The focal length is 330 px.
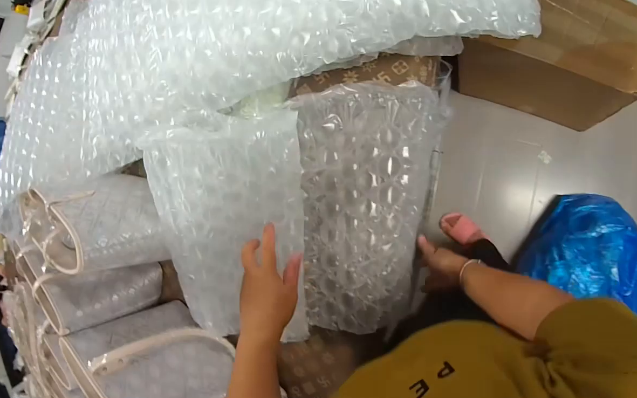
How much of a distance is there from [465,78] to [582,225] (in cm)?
61.4

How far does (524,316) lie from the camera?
1.041ft

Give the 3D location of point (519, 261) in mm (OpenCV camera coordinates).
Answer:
(657, 197, 931)

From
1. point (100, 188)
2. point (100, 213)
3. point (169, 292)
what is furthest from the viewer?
point (169, 292)

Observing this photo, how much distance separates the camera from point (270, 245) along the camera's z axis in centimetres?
44.3

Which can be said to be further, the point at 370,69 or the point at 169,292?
the point at 169,292

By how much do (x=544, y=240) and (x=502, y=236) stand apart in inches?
7.43

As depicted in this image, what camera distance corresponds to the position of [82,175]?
0.450m

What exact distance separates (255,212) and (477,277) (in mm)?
333

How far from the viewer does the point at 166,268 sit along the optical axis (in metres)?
0.641

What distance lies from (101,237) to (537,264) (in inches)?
42.98

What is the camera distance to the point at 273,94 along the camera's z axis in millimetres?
486

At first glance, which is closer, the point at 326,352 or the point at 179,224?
the point at 179,224

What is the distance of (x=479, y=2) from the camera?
28.6 centimetres

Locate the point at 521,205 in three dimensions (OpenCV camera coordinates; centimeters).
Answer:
(72.8, 1.1, 103.6)

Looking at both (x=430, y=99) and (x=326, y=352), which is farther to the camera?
(x=326, y=352)

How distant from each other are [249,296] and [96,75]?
43.4 cm

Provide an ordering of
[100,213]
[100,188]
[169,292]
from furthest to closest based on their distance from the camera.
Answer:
[169,292] > [100,188] > [100,213]

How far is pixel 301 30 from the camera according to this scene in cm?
30.8

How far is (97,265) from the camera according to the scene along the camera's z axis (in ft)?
1.151

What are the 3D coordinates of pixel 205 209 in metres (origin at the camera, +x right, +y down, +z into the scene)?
(-0.150, 0.012, 0.421)

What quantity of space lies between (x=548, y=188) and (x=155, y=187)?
123.1 centimetres

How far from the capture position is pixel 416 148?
16.71 inches
